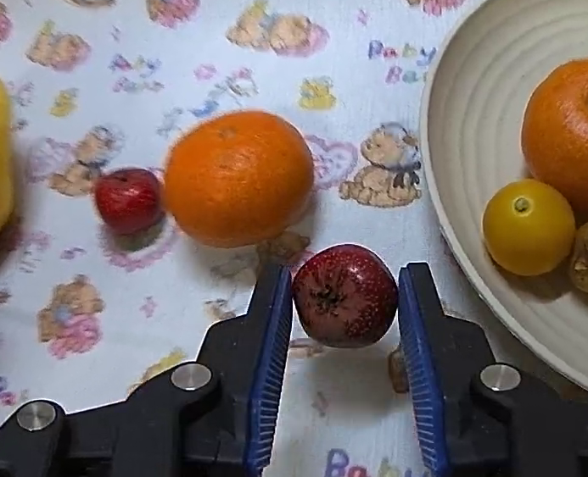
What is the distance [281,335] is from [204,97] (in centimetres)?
15.0

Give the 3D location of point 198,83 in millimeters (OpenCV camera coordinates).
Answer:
(-45, -70, 228)

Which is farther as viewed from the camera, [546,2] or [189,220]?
[546,2]

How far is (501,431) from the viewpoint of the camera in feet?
0.238

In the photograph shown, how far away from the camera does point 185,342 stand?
17.3cm

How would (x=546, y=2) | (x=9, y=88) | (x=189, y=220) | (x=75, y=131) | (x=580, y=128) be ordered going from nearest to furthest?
(x=580, y=128), (x=189, y=220), (x=546, y=2), (x=75, y=131), (x=9, y=88)

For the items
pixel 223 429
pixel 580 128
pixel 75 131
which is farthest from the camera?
pixel 75 131

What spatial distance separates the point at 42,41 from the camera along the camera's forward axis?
0.870ft

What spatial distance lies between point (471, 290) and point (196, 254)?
96 millimetres

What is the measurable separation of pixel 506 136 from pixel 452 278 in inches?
2.30

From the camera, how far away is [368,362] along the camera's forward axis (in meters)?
0.158

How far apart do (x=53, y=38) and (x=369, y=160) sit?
7.96 inches

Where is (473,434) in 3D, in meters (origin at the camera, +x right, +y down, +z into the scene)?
(0.026, 0.031, 0.073)

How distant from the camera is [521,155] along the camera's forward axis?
17.3cm

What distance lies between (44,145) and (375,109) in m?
0.159

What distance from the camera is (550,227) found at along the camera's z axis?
0.131 metres

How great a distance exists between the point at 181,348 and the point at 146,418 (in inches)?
3.99

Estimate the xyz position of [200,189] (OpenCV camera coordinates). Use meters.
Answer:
(-0.029, -0.014, 0.157)

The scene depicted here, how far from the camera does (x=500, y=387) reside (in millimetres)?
76

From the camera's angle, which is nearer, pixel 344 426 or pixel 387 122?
pixel 344 426

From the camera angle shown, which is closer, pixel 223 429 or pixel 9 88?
pixel 223 429

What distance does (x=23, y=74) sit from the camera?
264mm

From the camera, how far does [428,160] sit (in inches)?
6.01
